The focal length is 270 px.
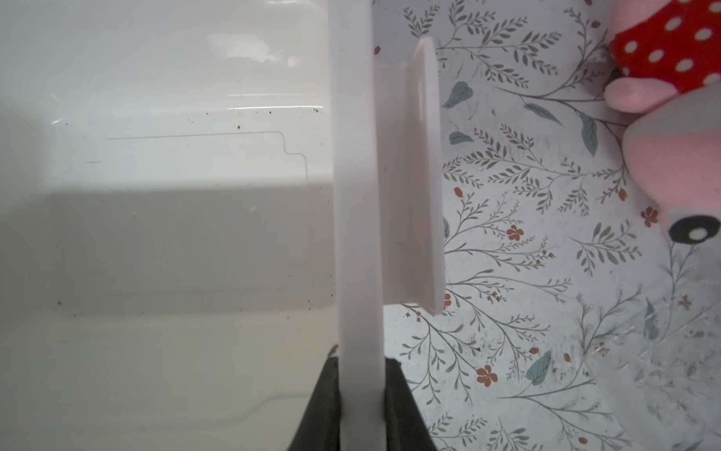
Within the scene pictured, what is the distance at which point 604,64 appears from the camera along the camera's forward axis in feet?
0.82

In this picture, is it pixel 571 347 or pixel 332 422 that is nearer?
pixel 332 422

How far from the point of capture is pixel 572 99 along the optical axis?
9.89 inches

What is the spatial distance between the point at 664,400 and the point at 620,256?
0.13 meters

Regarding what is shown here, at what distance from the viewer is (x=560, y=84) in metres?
0.25

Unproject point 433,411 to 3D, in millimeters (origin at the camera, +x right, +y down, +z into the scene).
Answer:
(67, 161, 246)

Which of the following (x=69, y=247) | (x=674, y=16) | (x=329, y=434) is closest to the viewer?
(x=329, y=434)

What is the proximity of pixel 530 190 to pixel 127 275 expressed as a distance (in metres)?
0.39

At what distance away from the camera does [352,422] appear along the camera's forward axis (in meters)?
0.08

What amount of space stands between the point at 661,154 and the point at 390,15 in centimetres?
25.2

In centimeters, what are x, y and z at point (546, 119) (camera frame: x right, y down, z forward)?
(17.8, -9.5, 25.1)

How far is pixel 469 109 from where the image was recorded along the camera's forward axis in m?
0.25

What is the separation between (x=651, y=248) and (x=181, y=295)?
442 millimetres

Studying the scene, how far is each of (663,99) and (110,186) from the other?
47.0 centimetres

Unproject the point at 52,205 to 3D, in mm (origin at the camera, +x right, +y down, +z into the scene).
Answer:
(-272, -17, 236)

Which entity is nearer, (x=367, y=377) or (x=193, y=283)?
(x=367, y=377)

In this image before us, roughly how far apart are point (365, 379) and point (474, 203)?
21.2 cm

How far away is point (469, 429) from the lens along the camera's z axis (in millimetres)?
245

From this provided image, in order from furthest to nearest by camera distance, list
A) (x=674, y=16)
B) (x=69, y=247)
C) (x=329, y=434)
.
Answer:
1. (x=69, y=247)
2. (x=674, y=16)
3. (x=329, y=434)

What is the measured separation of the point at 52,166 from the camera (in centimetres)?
23.5

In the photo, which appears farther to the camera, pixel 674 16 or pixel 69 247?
pixel 69 247

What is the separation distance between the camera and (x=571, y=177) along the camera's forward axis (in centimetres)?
24.9

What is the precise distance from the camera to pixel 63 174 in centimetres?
23.9
